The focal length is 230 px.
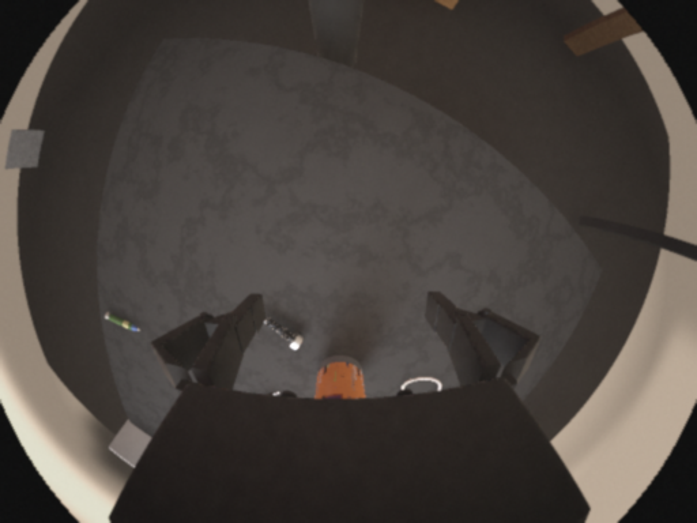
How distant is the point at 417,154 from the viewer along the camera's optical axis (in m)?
0.238

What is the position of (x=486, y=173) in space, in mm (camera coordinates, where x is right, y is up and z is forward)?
(174, 111, 244)

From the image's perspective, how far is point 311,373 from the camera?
31.0 centimetres

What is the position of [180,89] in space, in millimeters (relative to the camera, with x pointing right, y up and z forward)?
(-229, 234, 195)

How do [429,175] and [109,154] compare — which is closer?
[429,175]

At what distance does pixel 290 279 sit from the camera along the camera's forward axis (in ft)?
0.890

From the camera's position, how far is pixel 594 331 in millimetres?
1279

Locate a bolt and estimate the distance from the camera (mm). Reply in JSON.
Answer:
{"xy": [286, 334], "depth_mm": 273}

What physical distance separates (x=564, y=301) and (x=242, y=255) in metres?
0.546

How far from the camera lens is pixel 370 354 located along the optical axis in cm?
30.4

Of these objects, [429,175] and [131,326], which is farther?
[131,326]

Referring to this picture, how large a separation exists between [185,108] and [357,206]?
0.267 metres

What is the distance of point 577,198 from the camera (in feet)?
3.106

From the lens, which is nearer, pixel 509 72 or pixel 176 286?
pixel 176 286

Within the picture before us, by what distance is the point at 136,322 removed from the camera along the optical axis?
0.929 feet

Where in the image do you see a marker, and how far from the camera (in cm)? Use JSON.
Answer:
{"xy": [121, 322], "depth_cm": 27.2}

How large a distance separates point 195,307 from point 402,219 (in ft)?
0.988

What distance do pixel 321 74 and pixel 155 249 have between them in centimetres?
31.9

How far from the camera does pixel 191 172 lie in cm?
23.0
